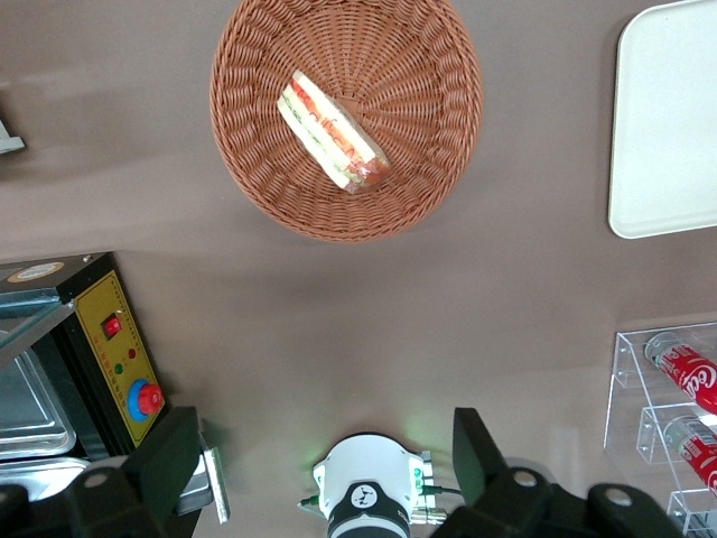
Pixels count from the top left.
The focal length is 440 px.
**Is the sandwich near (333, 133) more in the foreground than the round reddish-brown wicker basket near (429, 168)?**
yep

